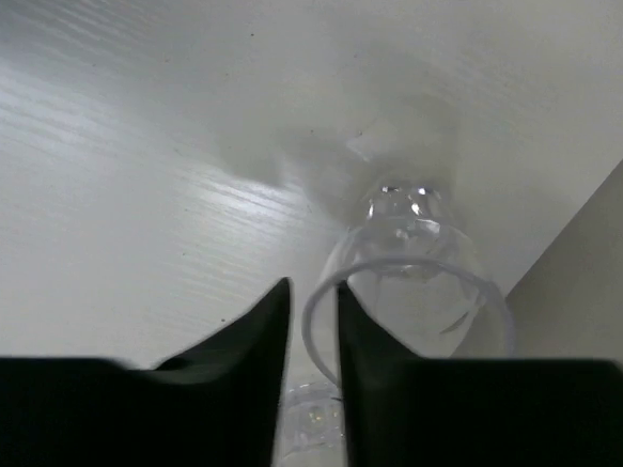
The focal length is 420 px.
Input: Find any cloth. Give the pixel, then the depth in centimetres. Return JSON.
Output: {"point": null, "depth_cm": null}
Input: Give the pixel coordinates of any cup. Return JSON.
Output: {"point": [417, 290]}
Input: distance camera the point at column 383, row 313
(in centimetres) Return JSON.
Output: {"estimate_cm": 21.0}
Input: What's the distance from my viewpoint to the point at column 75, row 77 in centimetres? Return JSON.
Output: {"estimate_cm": 14.5}
